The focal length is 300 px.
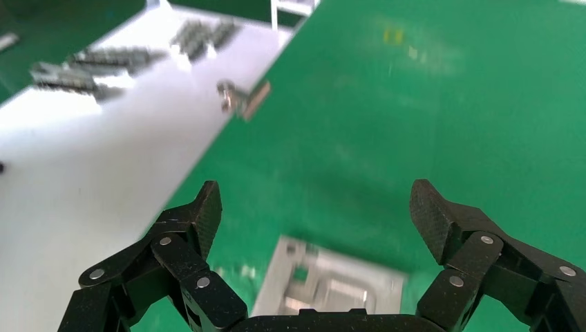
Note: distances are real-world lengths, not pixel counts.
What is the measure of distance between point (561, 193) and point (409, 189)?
0.173 metres

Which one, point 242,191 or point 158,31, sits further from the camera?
point 158,31

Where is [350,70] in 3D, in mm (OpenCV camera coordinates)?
(87, -150, 457)

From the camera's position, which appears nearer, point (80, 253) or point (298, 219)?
point (298, 219)

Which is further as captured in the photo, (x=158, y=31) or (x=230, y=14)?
(x=230, y=14)

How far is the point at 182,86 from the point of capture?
1.925 ft

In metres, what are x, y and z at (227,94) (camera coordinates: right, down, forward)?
(-0.090, -0.102, 0.409)

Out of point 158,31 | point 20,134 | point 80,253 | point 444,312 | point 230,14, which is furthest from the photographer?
point 230,14

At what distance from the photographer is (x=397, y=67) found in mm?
466

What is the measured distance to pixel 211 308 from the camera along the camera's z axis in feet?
0.257

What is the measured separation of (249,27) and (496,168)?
0.620 metres

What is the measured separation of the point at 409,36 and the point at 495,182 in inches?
12.08

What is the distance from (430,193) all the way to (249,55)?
0.603 m

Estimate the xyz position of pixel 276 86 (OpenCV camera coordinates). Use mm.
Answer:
(-24, -119, 431)

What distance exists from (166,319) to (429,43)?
1.781 feet

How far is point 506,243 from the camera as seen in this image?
0.104m

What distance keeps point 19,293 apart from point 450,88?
0.633 metres

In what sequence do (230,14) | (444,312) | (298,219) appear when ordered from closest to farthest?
(444,312)
(298,219)
(230,14)

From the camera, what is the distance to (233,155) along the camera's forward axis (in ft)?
1.164

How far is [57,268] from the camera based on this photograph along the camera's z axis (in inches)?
15.01

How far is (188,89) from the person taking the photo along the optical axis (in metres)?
0.583

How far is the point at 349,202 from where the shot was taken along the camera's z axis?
12.64 inches

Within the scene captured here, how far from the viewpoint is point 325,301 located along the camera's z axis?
25.2 cm
